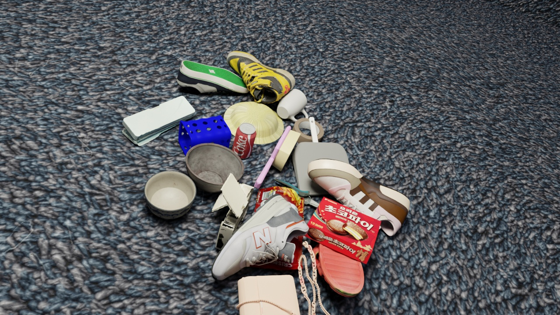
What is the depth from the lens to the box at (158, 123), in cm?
109.6
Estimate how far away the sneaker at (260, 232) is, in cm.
85.7
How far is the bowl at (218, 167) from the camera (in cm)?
99.9
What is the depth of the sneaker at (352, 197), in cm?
103.2
